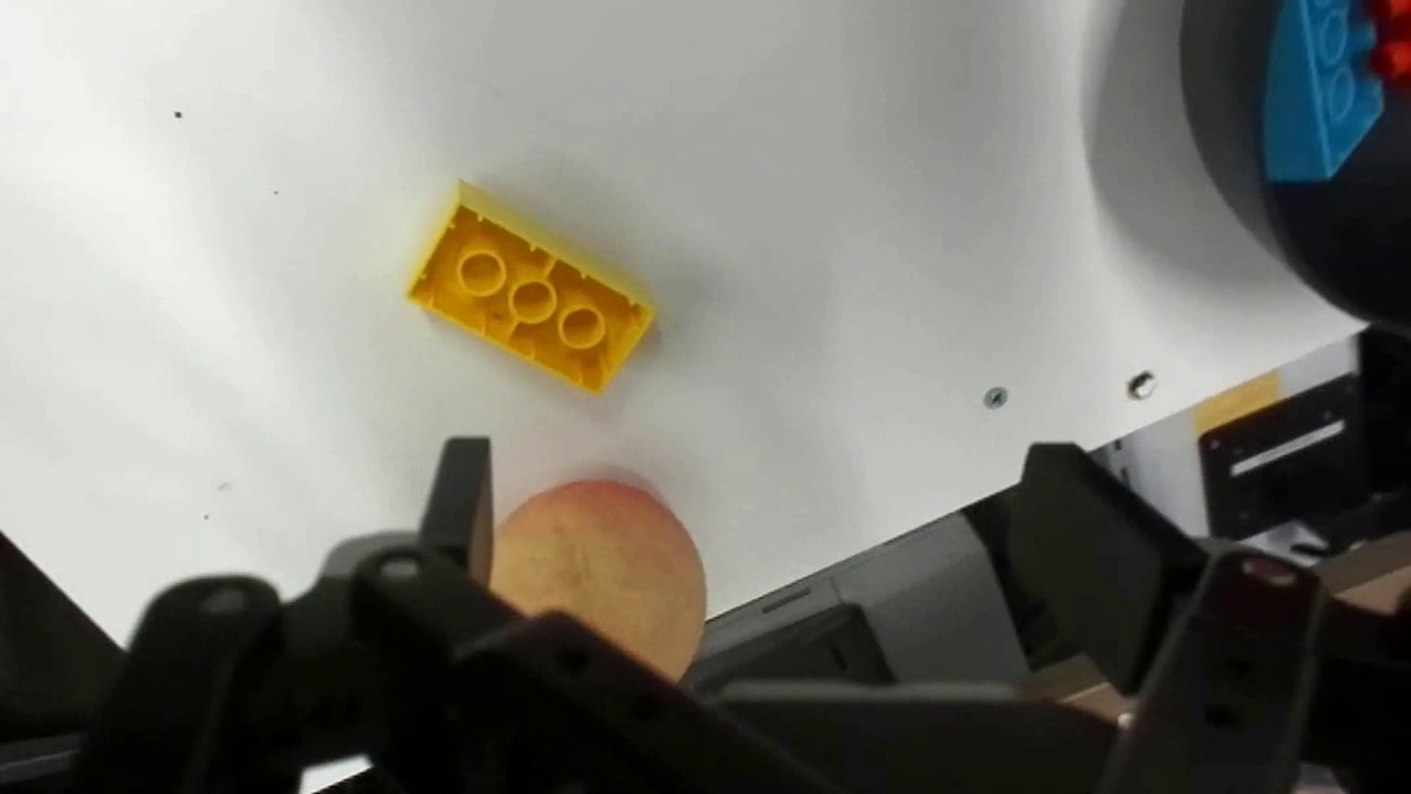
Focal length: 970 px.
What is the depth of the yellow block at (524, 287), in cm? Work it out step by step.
Actual span ≈ 6.6 cm
Opposite edges: (434, 239), (634, 346)
Apparent span = √((634 - 434)² + (346 - 239)²) = 227 px
Distance = focal length · actual span / apparent span = 970 · 6.6 / 227 = 28.2 cm
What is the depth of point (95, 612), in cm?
34.4
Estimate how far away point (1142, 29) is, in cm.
27.5
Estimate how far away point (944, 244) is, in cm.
30.0
